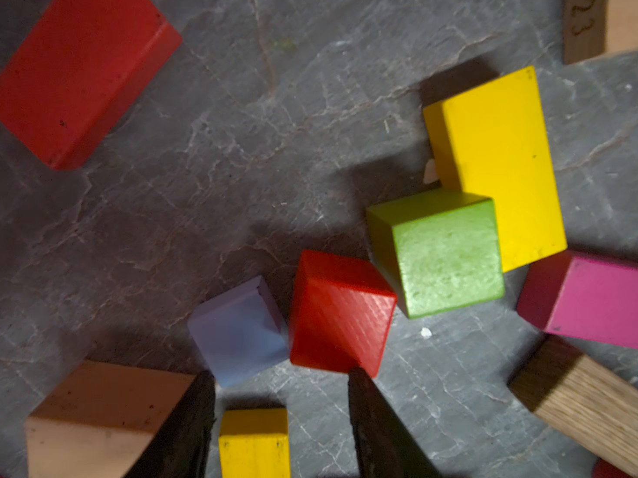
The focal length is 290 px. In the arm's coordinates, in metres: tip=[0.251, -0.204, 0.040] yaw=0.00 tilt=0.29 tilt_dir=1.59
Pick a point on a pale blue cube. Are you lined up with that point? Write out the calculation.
Pale blue cube: pixel (239, 332)
Spot straight below the gripper: (282, 354)
Error right in the picture ≈ -0.016 m
Error up in the picture ≈ 0.009 m
Picture right, in the arm's axes = (cos(yaw), sin(yaw)) = (cos(0.00), sin(0.00)) = (1.000, 0.000)
Picture up, in the arm's axes = (-sin(yaw), cos(yaw)) = (0.000, 1.000)
Move = error right * picture right + error up * picture up = -0.016 * (1.000, 0.000) + 0.009 * (0.000, 1.000) = (-0.016, 0.009) m
New position = tip + move = (0.251, -0.204) + (-0.016, 0.009) = (0.235, -0.195) m
Length of the move = sqrt((-0.016)^2 + 0.009^2) = 0.018 m
Lined up (within 0.02 m)? 0.018 < 0.02, so yes
